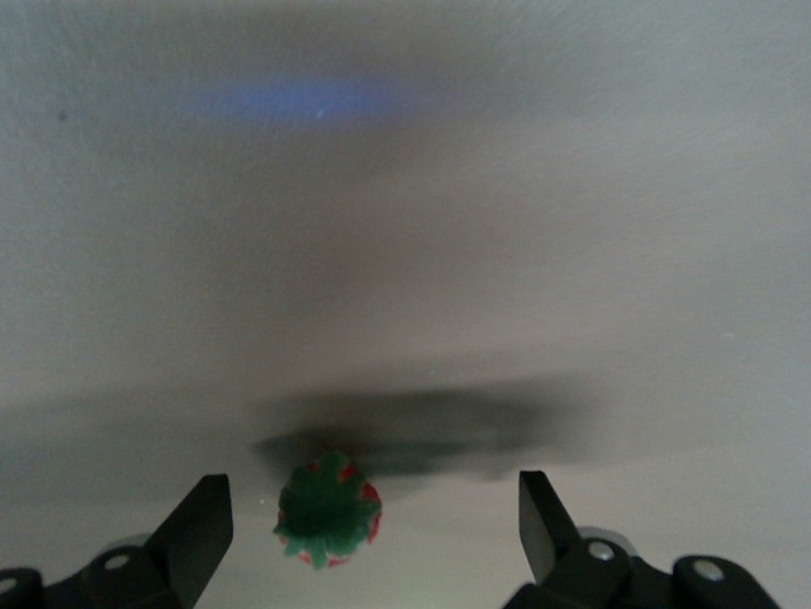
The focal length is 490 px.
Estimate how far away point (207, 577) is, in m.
0.132
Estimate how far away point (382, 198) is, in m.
0.115
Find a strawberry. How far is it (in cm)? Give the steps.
Position in the image: (327, 511)
Opposite edges: (282, 542), (367, 479)
Apparent span = √((367 - 282)² + (542 - 479)²) = 106 px
Actual span ≈ 3.1 cm
Depth = focal length × actual span / apparent span = 490 × 3.1 / 106 = 14.3 cm
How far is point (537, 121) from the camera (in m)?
0.107
